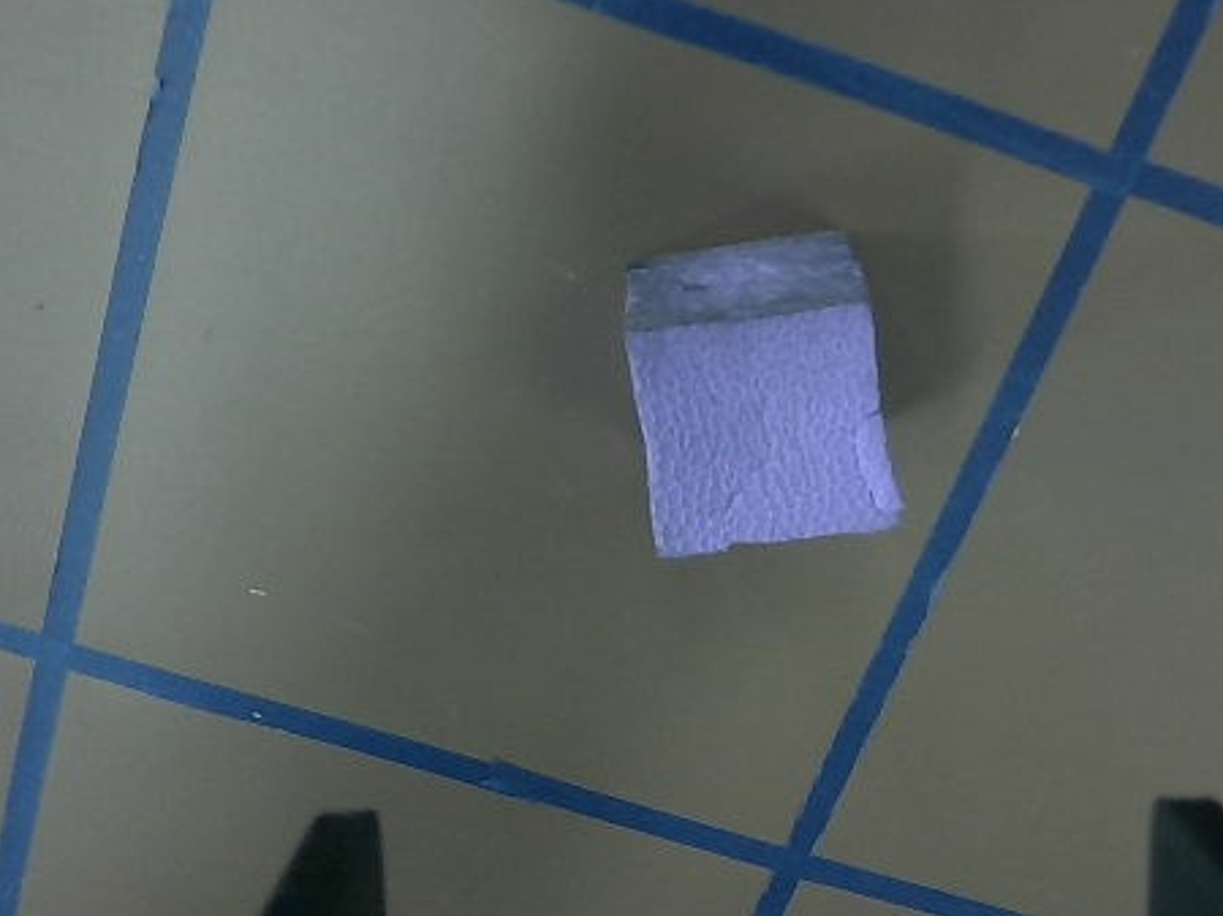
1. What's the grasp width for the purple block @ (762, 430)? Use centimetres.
~5.5 cm
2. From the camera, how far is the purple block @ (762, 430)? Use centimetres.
~28.5 cm
